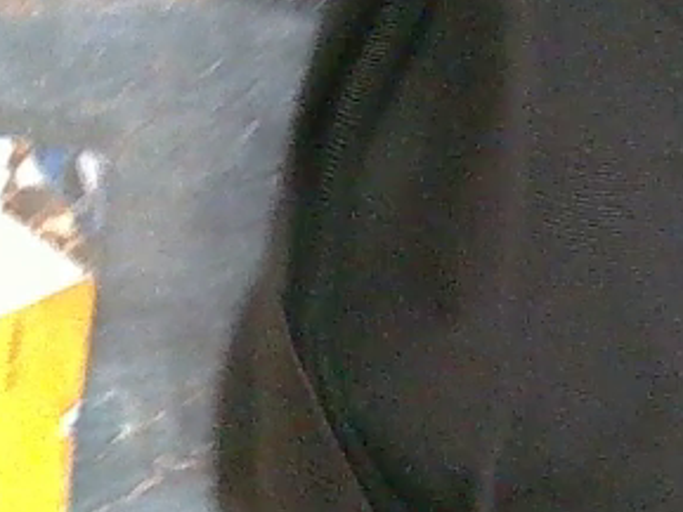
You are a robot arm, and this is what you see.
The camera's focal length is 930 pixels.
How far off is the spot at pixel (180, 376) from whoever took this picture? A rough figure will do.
roughly 330mm
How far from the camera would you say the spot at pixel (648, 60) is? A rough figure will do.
roughly 253mm
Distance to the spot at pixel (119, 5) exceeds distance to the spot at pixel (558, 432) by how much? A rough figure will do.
roughly 103mm
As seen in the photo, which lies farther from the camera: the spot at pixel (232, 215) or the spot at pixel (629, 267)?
the spot at pixel (232, 215)
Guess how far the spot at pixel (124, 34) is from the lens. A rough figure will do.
roughly 333mm
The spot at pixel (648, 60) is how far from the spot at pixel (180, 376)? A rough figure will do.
roughly 187mm
